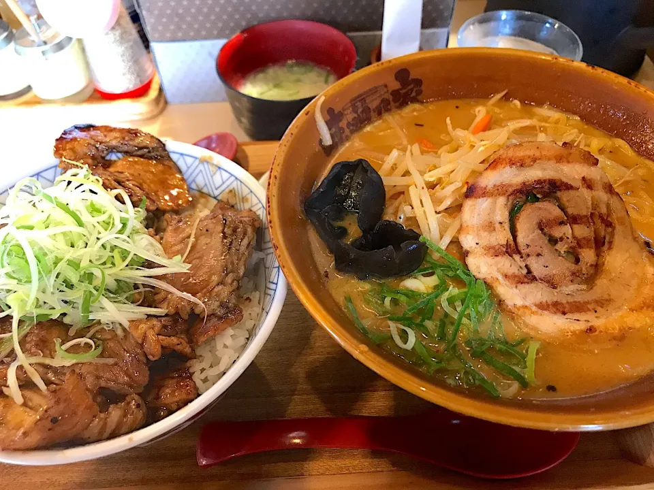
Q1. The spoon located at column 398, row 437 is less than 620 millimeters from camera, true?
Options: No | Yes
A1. Yes

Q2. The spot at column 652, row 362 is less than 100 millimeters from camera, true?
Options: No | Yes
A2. No

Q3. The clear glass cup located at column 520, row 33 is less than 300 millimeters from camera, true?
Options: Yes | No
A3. No

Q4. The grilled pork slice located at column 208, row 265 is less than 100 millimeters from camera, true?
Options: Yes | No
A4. No

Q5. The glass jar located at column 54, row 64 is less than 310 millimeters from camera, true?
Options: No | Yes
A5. No

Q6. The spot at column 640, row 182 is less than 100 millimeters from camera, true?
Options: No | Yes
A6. No

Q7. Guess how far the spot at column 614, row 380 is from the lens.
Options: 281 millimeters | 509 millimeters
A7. 281 millimeters

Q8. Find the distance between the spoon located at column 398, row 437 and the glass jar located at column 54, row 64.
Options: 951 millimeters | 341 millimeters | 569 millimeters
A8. 341 millimeters

